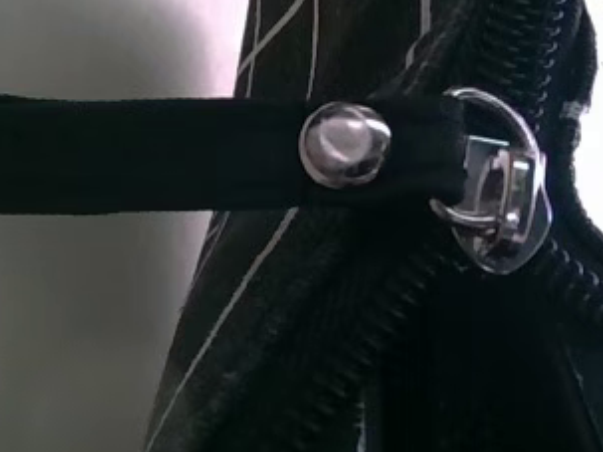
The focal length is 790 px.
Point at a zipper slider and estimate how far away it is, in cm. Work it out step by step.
Position in the image: (502, 220)
Edges: (483, 268), (506, 104)
Size in the image = √((506 − 483)² + (268 − 104)²) = 166 px
Physical size ≈ 1.4 cm
Distance = focal length × physical size / size in the image = 790 × 1.4 / 166 = 6.7 cm
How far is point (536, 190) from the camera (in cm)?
6.8
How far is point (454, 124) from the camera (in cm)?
6.5
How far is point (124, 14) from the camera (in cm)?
17.2
